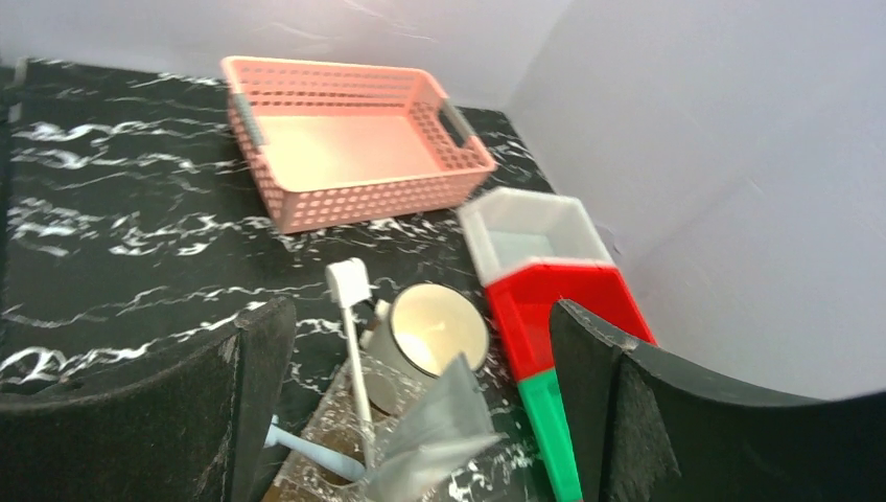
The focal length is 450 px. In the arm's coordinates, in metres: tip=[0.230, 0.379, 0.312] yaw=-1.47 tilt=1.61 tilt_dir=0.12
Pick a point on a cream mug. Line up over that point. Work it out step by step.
Cream mug: at (430, 332)
Where the gripper would land: (306, 478)
Offset right in the image ≈ 0.074 m
Offset up in the image ≈ 0.111 m
Image right, in the arm's axes = (cos(yaw), sin(yaw)) = (cos(-1.47), sin(-1.47)) = (0.101, -0.995)
Image up, in the arm's axes = (-sin(yaw), cos(yaw)) = (0.995, 0.101)
Move = offset right · image right + offset up · image up = 0.074 · (0.101, -0.995) + 0.111 · (0.995, 0.101) = (0.118, -0.062) m
Goal = tip + move = (0.230, 0.379) + (0.118, -0.062) = (0.348, 0.317) m
Distance to move = √(0.118² + (-0.062)²) = 0.133 m
Lined up to begin with (within 0.02 m)? 0.133 ≥ 0.02, so no
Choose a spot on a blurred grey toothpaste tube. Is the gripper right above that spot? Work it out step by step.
Blurred grey toothpaste tube: at (444, 424)
Where the gripper would land: (306, 478)
Offset right in the image ≈ 0.069 m
Offset up in the image ≈ 0.023 m
Image right, in the arm's axes = (cos(yaw), sin(yaw)) = (cos(-1.47), sin(-1.47)) = (0.101, -0.995)
Image up, in the arm's axes = (-sin(yaw), cos(yaw)) = (0.995, 0.101)
Move = offset right · image right + offset up · image up = 0.069 · (0.101, -0.995) + 0.023 · (0.995, 0.101) = (0.030, -0.066) m
Goal = tip + move = (0.230, 0.379) + (0.030, -0.066) = (0.260, 0.313) m
Distance to move = √(0.030² + (-0.066)²) = 0.072 m
Lined up (within 0.02 m)? 0.072 ≥ 0.02, so no
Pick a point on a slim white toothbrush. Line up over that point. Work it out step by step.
Slim white toothbrush: at (354, 361)
Where the gripper would land: (306, 478)
Offset right in the image ≈ 0.014 m
Offset up in the image ≈ 0.070 m
Image right, in the arm's axes = (cos(yaw), sin(yaw)) = (cos(-1.47), sin(-1.47)) = (0.101, -0.995)
Image up, in the arm's axes = (-sin(yaw), cos(yaw)) = (0.995, 0.101)
Move = offset right · image right + offset up · image up = 0.014 · (0.101, -0.995) + 0.070 · (0.995, 0.101) = (0.071, -0.007) m
Goal = tip + move = (0.230, 0.379) + (0.071, -0.007) = (0.301, 0.372) m
Distance to move = √(0.071² + (-0.007)²) = 0.071 m
Lined up to begin with (within 0.02 m)? 0.071 ≥ 0.02, so no
